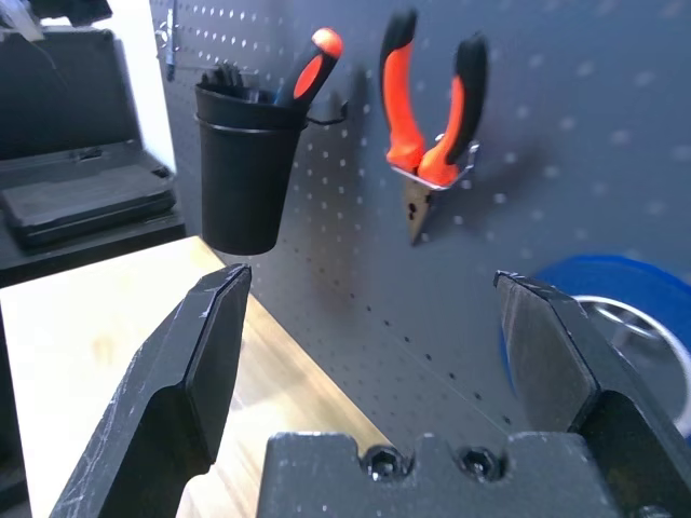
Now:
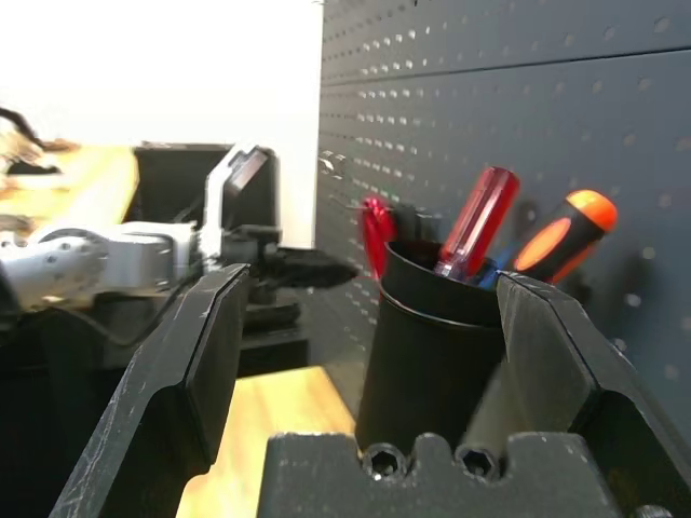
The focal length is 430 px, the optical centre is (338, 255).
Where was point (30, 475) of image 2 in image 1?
out of view
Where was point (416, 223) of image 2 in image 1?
[238, 78]
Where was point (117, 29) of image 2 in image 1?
out of view
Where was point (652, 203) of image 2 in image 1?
[369, 40]
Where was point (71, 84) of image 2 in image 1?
out of view
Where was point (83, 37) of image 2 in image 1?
out of view
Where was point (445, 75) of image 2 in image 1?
out of view
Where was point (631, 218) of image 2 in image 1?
[361, 53]
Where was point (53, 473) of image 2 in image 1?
out of view
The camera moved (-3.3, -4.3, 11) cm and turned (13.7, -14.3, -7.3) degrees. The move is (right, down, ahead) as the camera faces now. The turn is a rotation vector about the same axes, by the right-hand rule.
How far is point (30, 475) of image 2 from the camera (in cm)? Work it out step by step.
Match in image 1: out of view, so can't triangulate
Depth by eye ≈ 80.6 cm
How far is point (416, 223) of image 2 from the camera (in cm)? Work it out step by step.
Match in image 1: (238, 78)
Lens distortion: small
With the camera's turn undone = (238, 78) rotated by (-13.7, 14.3, 7.3) degrees = (365, 188)
Disparity in x = 365 - 416 = -51 px
Pixels from centre = 365 - 338 = 27 px
Depth = (focal length · move right - pixels from centre · move ahead) / disparity = (430 · (-3.3) - 27 · 11) / (-51) = (-1419 - 297) / (-51) = -1716 / (-51) = 33.6 cm
